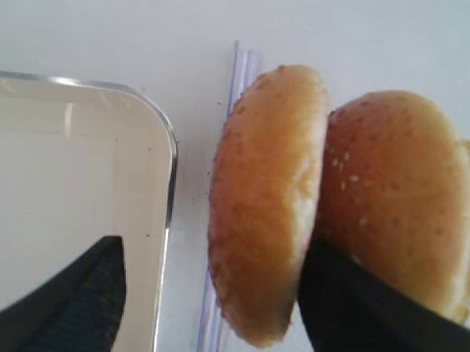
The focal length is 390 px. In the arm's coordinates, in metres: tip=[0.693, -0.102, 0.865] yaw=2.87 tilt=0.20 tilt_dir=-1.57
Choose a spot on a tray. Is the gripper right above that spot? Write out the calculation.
Tray: pixel (65, 161)
Going straight down, the gripper lands at: (212, 262)
Offset right in the image: about -0.074 m
Offset up in the image: about 0.021 m
Image right, in the arm's axes = (cos(yaw), sin(yaw)) = (cos(2.87), sin(2.87)) = (-0.963, 0.268)
Image up, in the arm's axes = (-sin(yaw), cos(yaw)) = (-0.268, -0.963)
Move = offset right * image right + offset up * image up = -0.074 * (-0.963, 0.268) + 0.021 * (-0.268, -0.963) = (0.066, -0.040) m
Target = tip + move = (0.693, -0.102) + (0.066, -0.040) = (0.759, -0.142) m
Distance to move = sqrt(0.066^2 + (-0.040)^2) = 0.077 m
Lined up (within 0.02 m)? 0.077 >= 0.02, so no
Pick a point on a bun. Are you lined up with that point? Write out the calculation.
Bun: pixel (264, 193)
Going straight down, the gripper lands at: (212, 262)
Offset right in the image: about 0.015 m
Offset up in the image: about 0.026 m
Image right, in the arm's axes = (cos(yaw), sin(yaw)) = (cos(2.87), sin(2.87)) = (-0.963, 0.268)
Image up, in the arm's axes = (-sin(yaw), cos(yaw)) = (-0.268, -0.963)
Move = offset right * image right + offset up * image up = 0.015 * (-0.963, 0.268) + 0.026 * (-0.268, -0.963) = (-0.021, -0.021) m
Target = tip + move = (0.693, -0.102) + (-0.021, -0.021) = (0.672, -0.123) m
Distance to move = sqrt((-0.021)^2 + (-0.021)^2) = 0.030 m
Lined up (within 0.02 m)? 0.030 >= 0.02, so no
